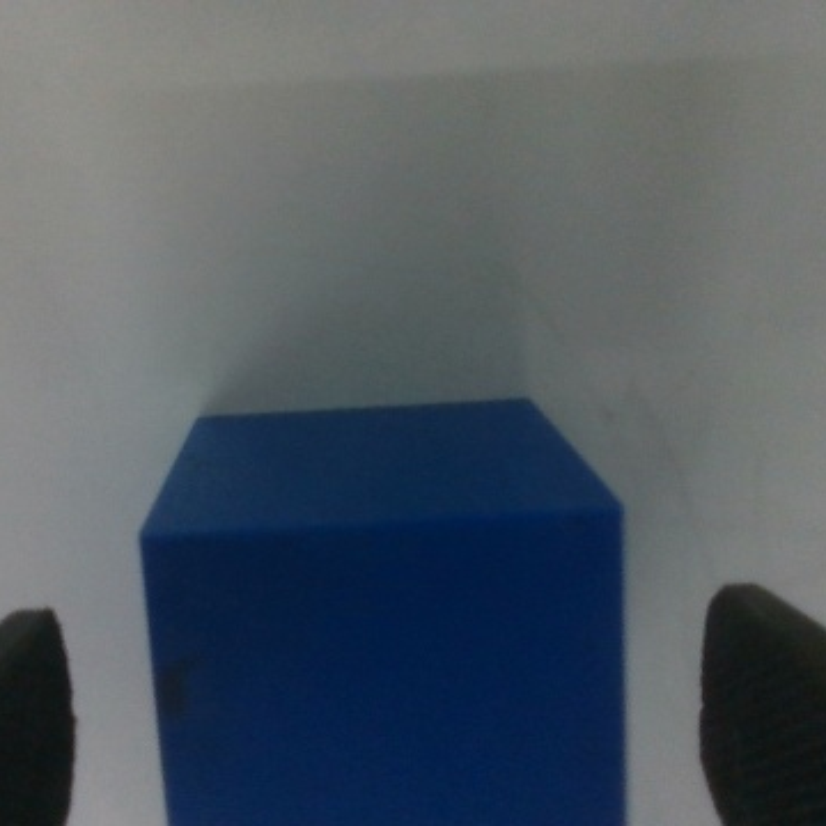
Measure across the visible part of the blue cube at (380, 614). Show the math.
True size ≈ 5.0 cm
Edges: (148, 616), (623, 612)
Size in pixels = sqrt((623 - 148)^2 + (616 - 612)^2) = 475 px
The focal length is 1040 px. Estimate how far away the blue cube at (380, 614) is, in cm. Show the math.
Distance = focal length * true size / size in pixels = 1040 * 5.0 / 475 = 10.9 cm
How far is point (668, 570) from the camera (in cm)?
16.1
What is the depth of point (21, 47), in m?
0.14
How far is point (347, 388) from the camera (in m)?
0.15
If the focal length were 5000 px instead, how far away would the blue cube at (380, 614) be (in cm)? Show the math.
Distance = focal length * true size / size in pixels = 5000 * 5.0 / 475 = 52.6 cm
